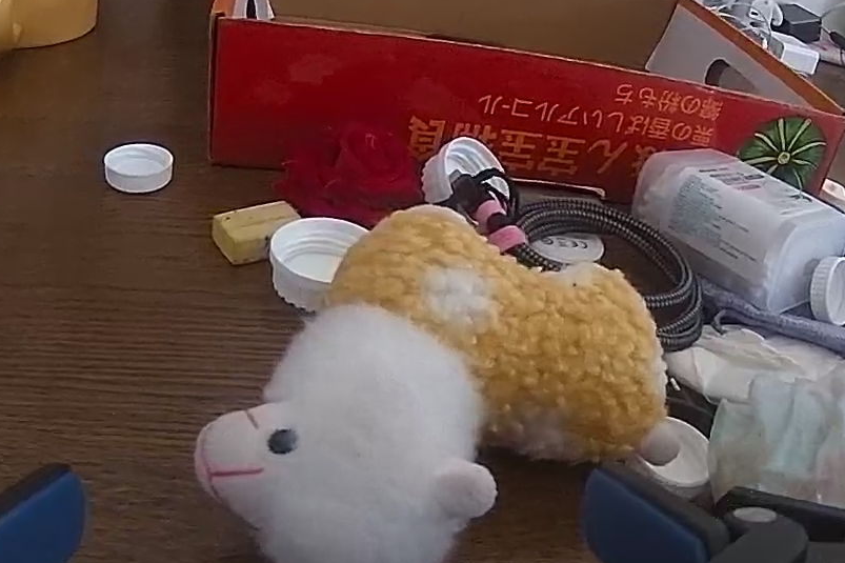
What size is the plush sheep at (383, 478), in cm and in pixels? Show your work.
Real span: about 5.7 cm
Edge pixels: (276, 373), (452, 546)
Span in pixels = sqrt((452 - 276)^2 + (546 - 373)^2) = 247 px
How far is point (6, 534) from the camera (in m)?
0.102
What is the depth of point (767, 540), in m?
0.083
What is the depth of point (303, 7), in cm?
52.3
